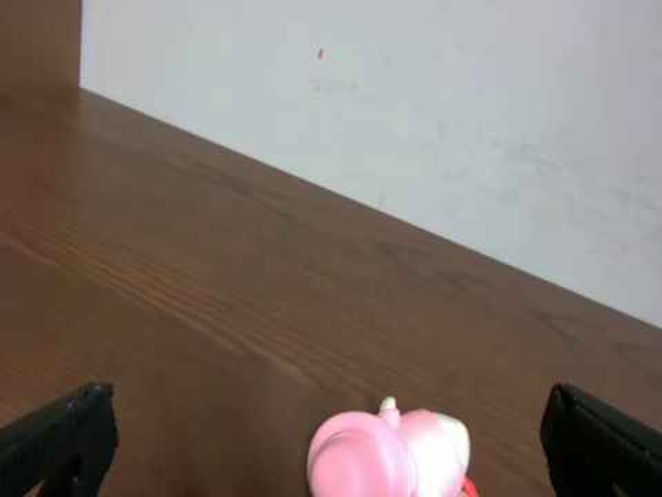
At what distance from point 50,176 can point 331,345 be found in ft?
1.13

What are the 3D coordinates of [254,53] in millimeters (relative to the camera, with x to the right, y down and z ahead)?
(-103, -262, 598)

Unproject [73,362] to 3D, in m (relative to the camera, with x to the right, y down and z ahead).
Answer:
(-0.167, 0.074, 0.286)

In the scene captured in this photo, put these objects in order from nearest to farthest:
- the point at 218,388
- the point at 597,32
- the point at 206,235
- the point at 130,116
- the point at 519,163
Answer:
the point at 218,388, the point at 206,235, the point at 597,32, the point at 519,163, the point at 130,116

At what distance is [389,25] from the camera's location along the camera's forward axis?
1.767 ft

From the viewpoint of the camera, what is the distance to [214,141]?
668 millimetres

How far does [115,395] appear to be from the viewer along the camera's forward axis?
0.28 meters

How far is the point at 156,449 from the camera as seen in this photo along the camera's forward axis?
10.10 inches

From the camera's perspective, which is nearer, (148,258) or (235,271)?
(148,258)

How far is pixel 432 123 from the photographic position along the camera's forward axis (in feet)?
1.88

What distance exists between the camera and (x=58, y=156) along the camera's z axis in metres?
0.50

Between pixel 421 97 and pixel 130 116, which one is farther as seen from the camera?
pixel 130 116

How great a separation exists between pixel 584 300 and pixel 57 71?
0.81m

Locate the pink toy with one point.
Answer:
(386, 453)

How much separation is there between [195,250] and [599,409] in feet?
1.29

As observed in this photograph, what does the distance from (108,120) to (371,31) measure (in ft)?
1.24

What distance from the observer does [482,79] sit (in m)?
0.54

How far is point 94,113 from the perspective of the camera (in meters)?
0.62
